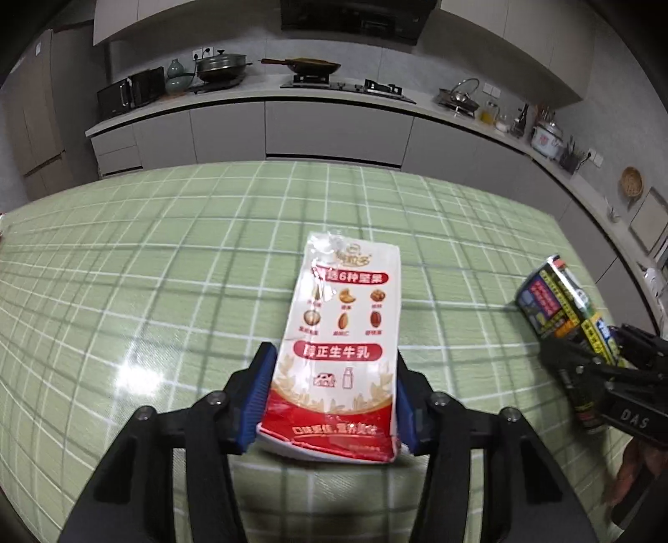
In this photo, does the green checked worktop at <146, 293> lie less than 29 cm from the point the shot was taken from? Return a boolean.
True
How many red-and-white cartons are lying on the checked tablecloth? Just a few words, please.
Just one carton.
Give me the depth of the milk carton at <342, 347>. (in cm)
10 cm.
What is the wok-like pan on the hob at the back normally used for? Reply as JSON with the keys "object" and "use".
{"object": "pan", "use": "frying or cooking food"}
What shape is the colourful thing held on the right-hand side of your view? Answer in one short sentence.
It is shaped like a cylinder.
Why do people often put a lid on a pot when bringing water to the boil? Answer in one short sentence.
A lid traps the heat so that the water boils faster.
